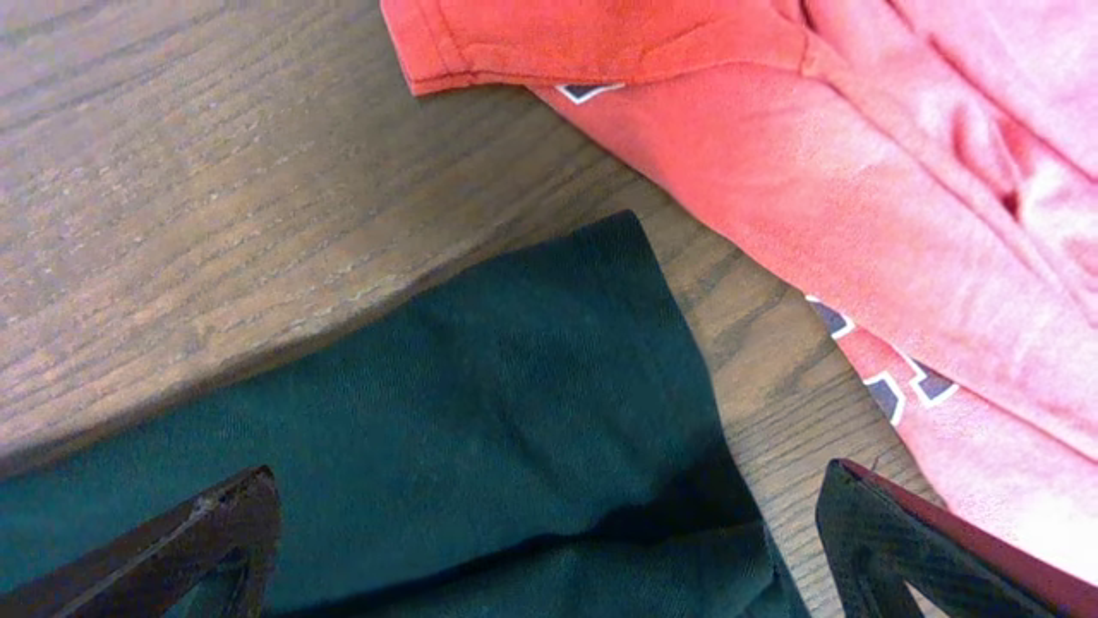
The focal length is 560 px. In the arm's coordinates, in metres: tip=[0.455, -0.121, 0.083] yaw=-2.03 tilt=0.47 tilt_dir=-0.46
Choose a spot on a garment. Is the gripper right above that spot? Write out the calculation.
Garment: at (489, 443)
Spot straight below the gripper: (545, 425)
Offset right in the image: about -0.018 m
Offset up in the image: about -0.007 m
Image right, in the arm's axes = (cos(yaw), sin(yaw)) = (cos(-2.03), sin(-2.03)) = (-0.443, -0.896)
Image up, in the arm's axes = (-sin(yaw), cos(yaw)) = (0.896, -0.443)
Move = offset right * image right + offset up * image up = -0.018 * (-0.443, -0.896) + (-0.007) * (0.896, -0.443) = (0.002, 0.019) m
Goal = tip + move = (0.455, -0.121) + (0.002, 0.019) = (0.457, -0.102) m
Distance to move = sqrt(0.002^2 + 0.019^2) = 0.019 m
Lined up (within 0.02 m)? 0.019 < 0.02, so yes
